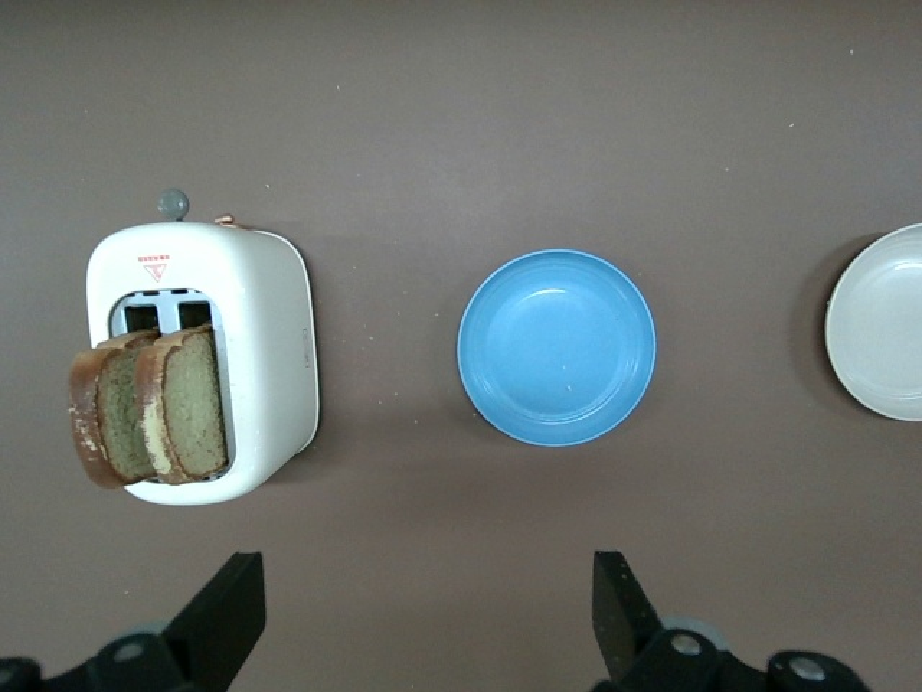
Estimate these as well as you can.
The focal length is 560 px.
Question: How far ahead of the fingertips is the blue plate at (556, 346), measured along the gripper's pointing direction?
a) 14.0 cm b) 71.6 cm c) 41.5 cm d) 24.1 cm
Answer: c

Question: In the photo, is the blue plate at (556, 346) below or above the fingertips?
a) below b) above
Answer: b

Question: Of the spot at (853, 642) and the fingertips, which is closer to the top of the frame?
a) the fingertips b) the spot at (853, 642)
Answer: a

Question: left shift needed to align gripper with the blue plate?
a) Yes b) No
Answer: b

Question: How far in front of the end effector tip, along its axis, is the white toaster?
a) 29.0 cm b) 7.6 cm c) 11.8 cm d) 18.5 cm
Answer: a

